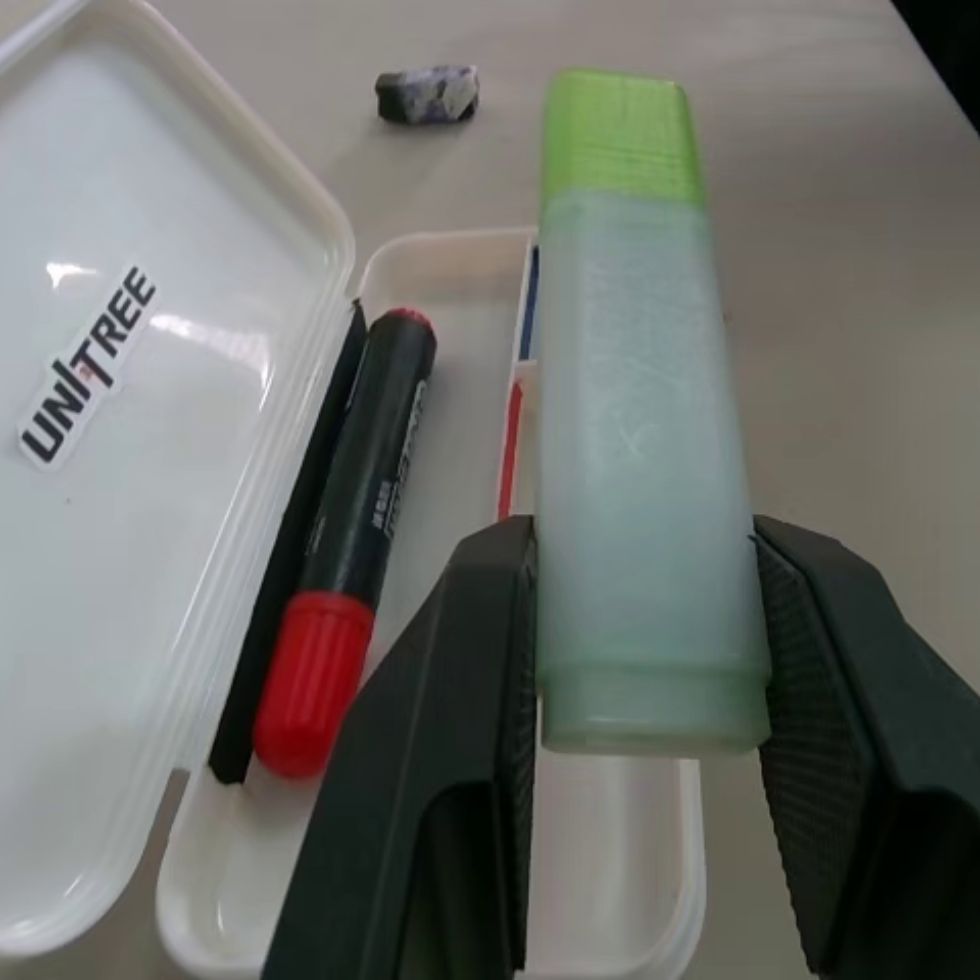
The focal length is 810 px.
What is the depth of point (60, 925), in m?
0.12
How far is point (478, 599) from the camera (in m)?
0.08
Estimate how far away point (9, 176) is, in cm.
15.1
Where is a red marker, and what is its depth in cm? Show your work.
Position in the image: (348, 556)
Opposite edges: (310, 533), (389, 555)
Span in pixels = √((389 − 310)² + (555 − 533)²) = 82 px
Physical span ≈ 1.8 cm
Depth = focal length × physical span ÷ span in pixels = 810 × 1.8 ÷ 82 = 17.8 cm
